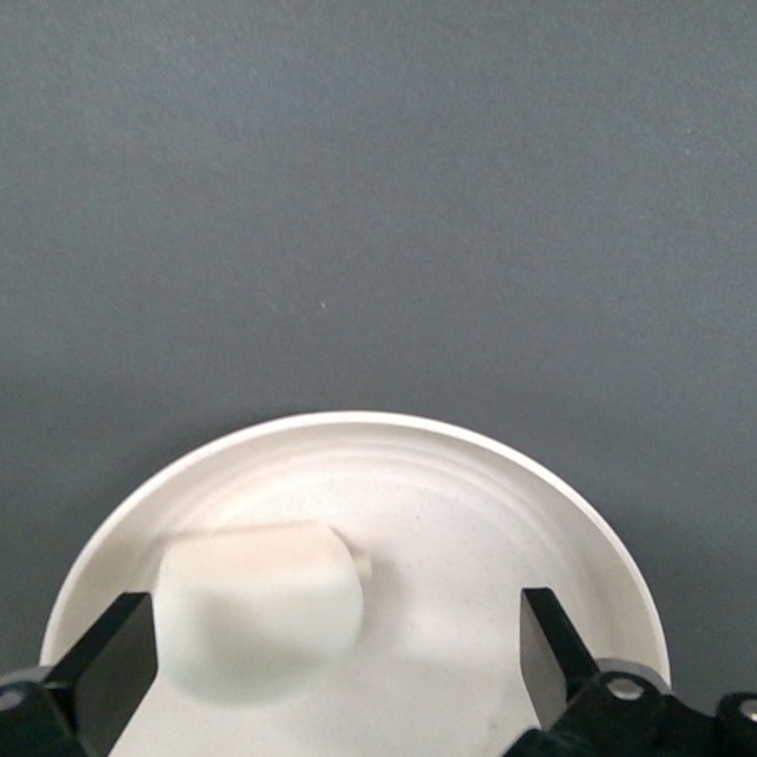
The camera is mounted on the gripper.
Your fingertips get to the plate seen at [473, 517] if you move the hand 0.042 m to the right, 0.017 m up and 0.046 m forward.
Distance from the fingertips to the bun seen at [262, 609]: 0.046 m.
